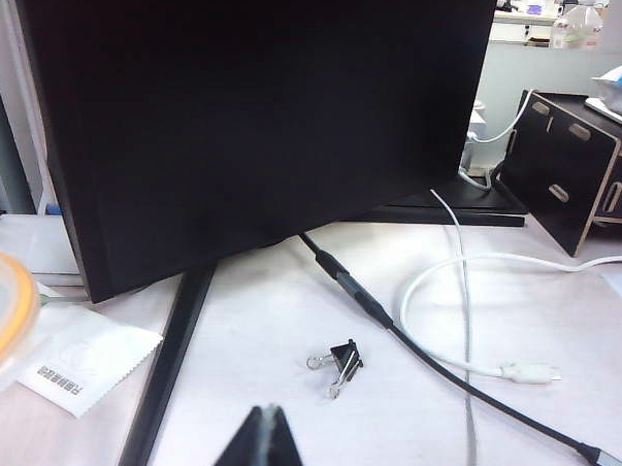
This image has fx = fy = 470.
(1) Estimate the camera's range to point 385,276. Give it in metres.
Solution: Looks like 0.417 metres.
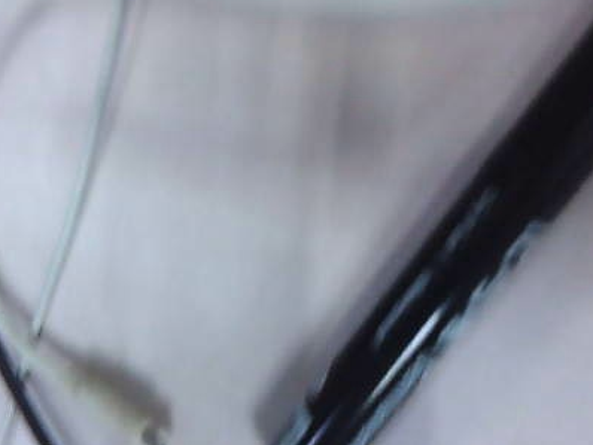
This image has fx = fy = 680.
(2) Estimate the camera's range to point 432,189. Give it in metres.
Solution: Looks like 0.139 metres.
